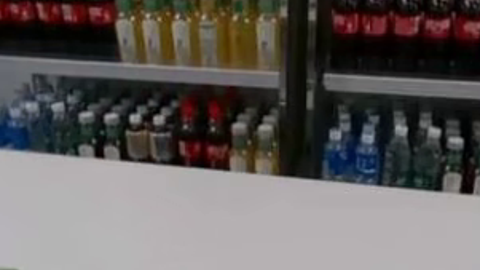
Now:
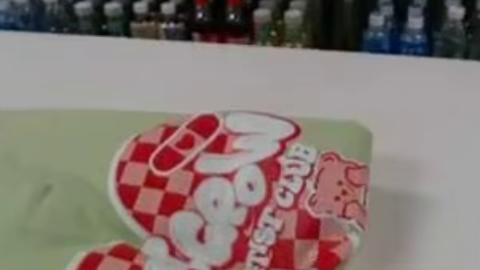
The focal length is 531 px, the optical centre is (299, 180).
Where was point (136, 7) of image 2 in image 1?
[131, 117]
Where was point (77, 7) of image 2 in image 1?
[80, 116]
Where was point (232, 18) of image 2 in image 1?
[213, 130]
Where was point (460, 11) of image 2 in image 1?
[404, 130]
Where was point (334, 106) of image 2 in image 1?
[266, 215]
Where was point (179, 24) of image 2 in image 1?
[167, 134]
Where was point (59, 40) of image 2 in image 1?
[76, 160]
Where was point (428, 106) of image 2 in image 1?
[331, 216]
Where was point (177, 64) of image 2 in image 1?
[161, 182]
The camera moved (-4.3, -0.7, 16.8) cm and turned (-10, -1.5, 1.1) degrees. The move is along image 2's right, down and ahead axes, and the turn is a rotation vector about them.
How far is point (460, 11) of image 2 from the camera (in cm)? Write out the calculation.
In image 1: (404, 130)
Lens distortion: small
With the camera's turn undone = (404, 130) rotated by (10, 1.5, -1.1) degrees = (420, 31)
Disparity in x = 420 - 460 = -40 px
Pixels from centre = 420 - 299 = 121 px
Depth = (focal length * move right - pixels from centre * move ahead) / disparity = (531 * (-4.3) - 121 * 16.8) / (-40) = (-2283.3 - 2032.8) / (-40) = -4316.1 / (-40) = 107.9 cm
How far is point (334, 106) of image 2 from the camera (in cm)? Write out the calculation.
In image 1: (266, 215)
Lens distortion: small
With the camera's turn undone = (266, 215) rotated by (10, 1.5, -1.1) degrees = (280, 123)
Disparity in x = 280 - 334 = -54 px
Pixels from centre = 280 - 299 = -19 px
Depth = (focal length * move right - pixels from centre * move ahead) / disparity = (531 * (-4.3) - (-19) * 16.8) / (-54) = (-2283.3 - (-319.2)) / (-54) = -1964.1 / (-54) = 36.4 cm
